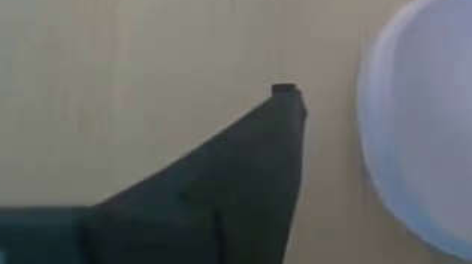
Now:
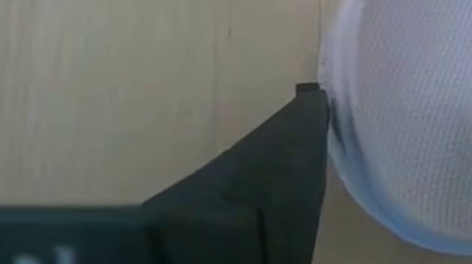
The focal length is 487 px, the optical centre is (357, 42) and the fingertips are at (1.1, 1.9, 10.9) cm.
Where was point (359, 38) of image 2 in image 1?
[394, 64]
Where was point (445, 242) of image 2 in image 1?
out of view
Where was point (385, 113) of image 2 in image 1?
[418, 135]
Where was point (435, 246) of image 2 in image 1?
[466, 254]
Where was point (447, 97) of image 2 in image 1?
out of view
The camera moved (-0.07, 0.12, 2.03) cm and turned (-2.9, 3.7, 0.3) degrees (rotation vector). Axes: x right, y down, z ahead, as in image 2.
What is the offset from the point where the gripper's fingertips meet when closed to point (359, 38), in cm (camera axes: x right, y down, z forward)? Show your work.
In image 1: (394, 64)
Lens distortion: small
Corrected for the turn = (394, 64) rotated by (2.9, -3.7, -0.3) degrees = (363, 39)
Parallax in x = 363 − 359 = 4 px, too small to triangulate
Depth ≈ 11.5 cm
Right of the camera = (x − centre x) × depth / focal length = (359 − 357) × 11.5 / 487 = 0.0 cm
Down from the camera = (y − centre y) × depth / focal length = (38 − 42) × 11.5 / 487 = -0.1 cm
From the fingertips = (right, down, depth) − fingertips = (0.0, -0.1, 11.5) − (1.1, 1.9, 10.9) = (-1.1, -2.0, 0.6) cm
Is that point where the fingertips would close? maybe
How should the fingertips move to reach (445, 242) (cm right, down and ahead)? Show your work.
In image 1: out of view, so can't triangulate
Depth ≈ 11.5 cm
Right of the camera = (x − centre x) × depth / focal length = (445 − 357) × 11.5 / 487 = 2.1 cm
Down from the camera = (y − centre y) × depth / focal length = (242 − 42) × 11.5 / 487 = 4.7 cm
From the fingertips = (right, down, depth) − fingertips = (2.1, 4.7, 11.5) − (1.1, 1.9, 10.9) = (1.0, 2.8, 0.6) cm
Is that point where the fingertips would close? no
